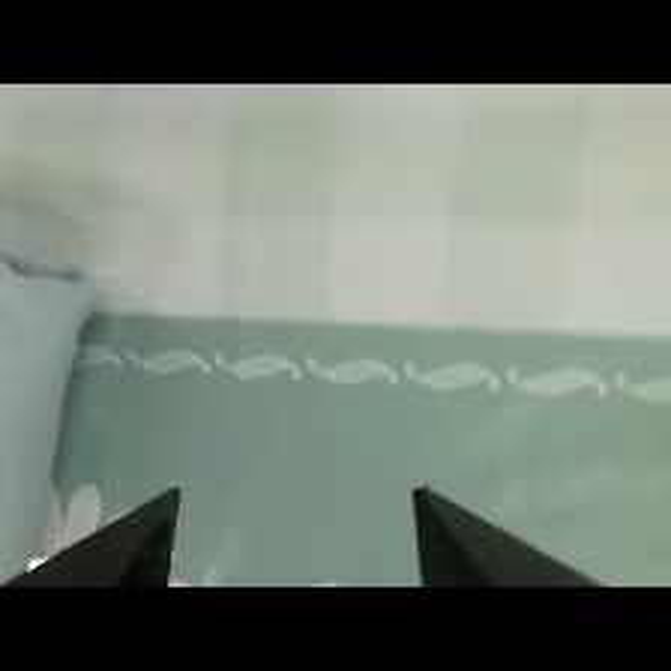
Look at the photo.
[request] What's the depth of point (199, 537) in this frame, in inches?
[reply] about 11.8 inches
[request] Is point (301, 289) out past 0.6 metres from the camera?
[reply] no
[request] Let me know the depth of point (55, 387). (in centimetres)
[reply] about 29.0 centimetres
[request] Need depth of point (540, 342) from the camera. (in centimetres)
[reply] about 25.3 centimetres
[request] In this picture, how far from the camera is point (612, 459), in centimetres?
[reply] about 25.9 centimetres
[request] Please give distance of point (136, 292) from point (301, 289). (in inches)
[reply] about 2.7 inches
